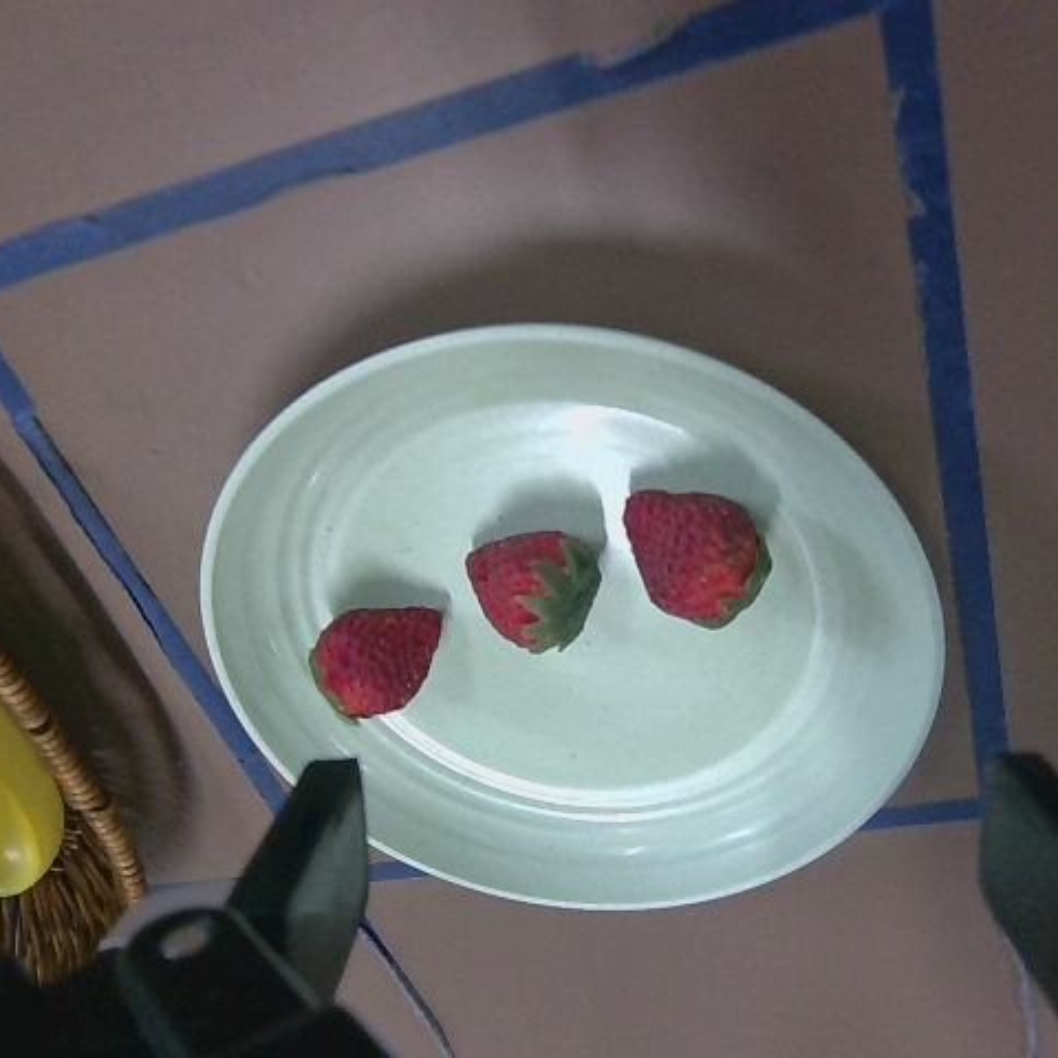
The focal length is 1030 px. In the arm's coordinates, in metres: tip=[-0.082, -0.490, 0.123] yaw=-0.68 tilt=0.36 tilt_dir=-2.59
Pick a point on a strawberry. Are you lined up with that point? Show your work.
Strawberry: at (699, 549)
Going straight down, the gripper lands at: (706, 457)
Error right in the image ~ 0.000 m
Error up in the image ~ -0.016 m
Image right, in the arm's axes = (cos(yaw), sin(yaw)) = (cos(-0.68), sin(-0.68)) = (0.778, -0.629)
Image up, in the arm's axes = (-sin(yaw), cos(yaw)) = (0.629, 0.778)
Move = error right * image right + error up * image up = 0.000 * (0.778, -0.629) + (-0.016) * (0.629, 0.778) = (-0.010, -0.012) m
Goal = tip + move = (-0.082, -0.490) + (-0.010, -0.012) = (-0.092, -0.502) m
Distance to move = sqrt((-0.010)**2 + (-0.012)**2) = 0.016 m
Lined up (within 0.02 m)? 0.016 < 0.02, so yes
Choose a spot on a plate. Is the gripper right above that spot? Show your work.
Plate: at (664, 761)
Going straight down, the gripper lands at: (706, 457)
Error right in the image ~ -0.010 m
Error up in the image ~ -0.108 m
Image right, in the arm's axes = (cos(yaw), sin(yaw)) = (cos(-0.68), sin(-0.68)) = (0.778, -0.629)
Image up, in the arm's axes = (-sin(yaw), cos(yaw)) = (0.629, 0.778)
Move = error right * image right + error up * image up = -0.010 * (0.778, -0.629) + (-0.108) * (0.629, 0.778) = (-0.076, -0.078) m
Goal = tip + move = (-0.082, -0.490) + (-0.076, -0.078) = (-0.158, -0.568) m
Distance to move = sqrt((-0.076)**2 + (-0.078)**2) = 0.109 m
Lined up (within 0.02 m)? 0.109 >= 0.02, so no
